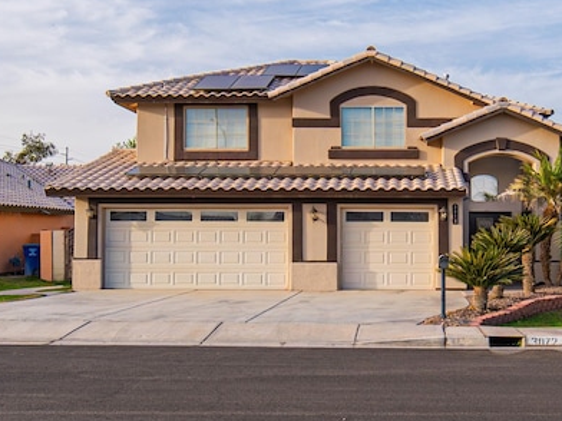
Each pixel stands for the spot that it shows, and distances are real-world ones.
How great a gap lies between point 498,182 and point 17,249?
19236 millimetres

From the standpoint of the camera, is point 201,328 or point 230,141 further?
point 230,141

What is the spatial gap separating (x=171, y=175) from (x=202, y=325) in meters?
9.03

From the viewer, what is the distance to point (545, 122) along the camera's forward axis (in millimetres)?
21363

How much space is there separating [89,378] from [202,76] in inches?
679

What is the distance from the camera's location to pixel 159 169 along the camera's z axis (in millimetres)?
22859

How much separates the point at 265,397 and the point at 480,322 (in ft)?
23.1

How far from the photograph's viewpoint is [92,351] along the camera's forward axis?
12271mm

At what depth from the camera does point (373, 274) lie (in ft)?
70.8

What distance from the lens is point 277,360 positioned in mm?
11279

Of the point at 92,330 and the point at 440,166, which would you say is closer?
the point at 92,330

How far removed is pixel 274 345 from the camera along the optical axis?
1280 centimetres

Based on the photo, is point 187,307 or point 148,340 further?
point 187,307

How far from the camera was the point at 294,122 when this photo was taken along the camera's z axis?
917 inches

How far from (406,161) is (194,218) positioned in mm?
6666

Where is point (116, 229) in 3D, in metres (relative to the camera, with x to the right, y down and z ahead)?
(-4.83, 0.58, 22.63)

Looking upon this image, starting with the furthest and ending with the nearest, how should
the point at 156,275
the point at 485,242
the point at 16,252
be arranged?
the point at 16,252 → the point at 156,275 → the point at 485,242

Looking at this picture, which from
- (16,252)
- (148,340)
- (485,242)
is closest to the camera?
(148,340)

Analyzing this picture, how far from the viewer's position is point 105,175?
23257 mm

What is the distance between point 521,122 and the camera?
859 inches

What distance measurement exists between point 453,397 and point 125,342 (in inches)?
264

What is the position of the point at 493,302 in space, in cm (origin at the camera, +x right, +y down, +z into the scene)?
(482, 210, 1657)

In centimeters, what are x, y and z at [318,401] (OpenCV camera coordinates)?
(43, 215, 834)
